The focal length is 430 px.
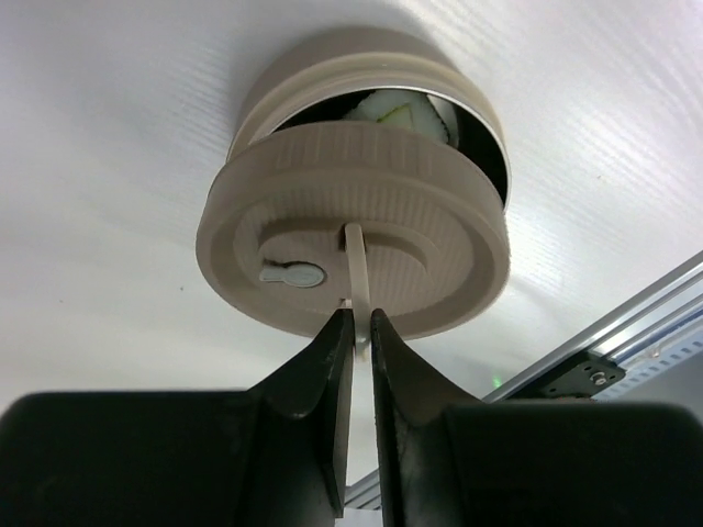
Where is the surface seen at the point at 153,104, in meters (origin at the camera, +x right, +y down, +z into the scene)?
(-0.086, -0.067, 0.180)

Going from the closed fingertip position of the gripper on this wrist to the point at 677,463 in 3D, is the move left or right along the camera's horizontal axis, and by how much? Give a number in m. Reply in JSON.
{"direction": "right", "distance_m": 0.022}

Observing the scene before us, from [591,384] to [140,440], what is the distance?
45.9cm

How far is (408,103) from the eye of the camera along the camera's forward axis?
0.515ft

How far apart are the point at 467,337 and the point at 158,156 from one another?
9.92 inches

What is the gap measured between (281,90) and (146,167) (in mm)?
94

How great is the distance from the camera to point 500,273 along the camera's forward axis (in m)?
0.15

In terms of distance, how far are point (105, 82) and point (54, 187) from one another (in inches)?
2.47

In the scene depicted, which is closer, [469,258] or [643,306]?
[469,258]

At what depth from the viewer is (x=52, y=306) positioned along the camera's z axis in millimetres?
254

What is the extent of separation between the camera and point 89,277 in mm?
242

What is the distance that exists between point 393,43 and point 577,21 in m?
0.08

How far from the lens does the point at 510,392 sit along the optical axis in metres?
0.41

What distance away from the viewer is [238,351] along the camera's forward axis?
0.31 metres

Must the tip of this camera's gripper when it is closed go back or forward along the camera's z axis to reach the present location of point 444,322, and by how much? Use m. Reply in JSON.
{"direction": "forward", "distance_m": 0.026}

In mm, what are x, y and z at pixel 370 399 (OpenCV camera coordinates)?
(12, 122, 389)

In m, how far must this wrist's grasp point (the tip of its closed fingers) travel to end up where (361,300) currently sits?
0.02

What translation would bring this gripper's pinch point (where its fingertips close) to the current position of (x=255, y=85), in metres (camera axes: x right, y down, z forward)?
(-0.043, -0.093, 0.026)

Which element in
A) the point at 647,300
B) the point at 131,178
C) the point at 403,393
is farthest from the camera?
the point at 647,300

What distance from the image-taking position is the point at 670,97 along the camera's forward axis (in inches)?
8.29

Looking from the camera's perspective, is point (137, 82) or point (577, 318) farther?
point (577, 318)

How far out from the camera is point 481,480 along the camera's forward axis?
3.0 centimetres

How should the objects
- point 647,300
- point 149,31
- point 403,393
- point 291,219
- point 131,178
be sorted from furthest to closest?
point 647,300, point 131,178, point 149,31, point 291,219, point 403,393

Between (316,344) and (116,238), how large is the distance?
0.17 m

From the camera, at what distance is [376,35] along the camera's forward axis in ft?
0.55

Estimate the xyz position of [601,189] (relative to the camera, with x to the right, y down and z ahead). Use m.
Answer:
(0.142, -0.044, 0.248)

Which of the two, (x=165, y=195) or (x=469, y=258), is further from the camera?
(x=165, y=195)
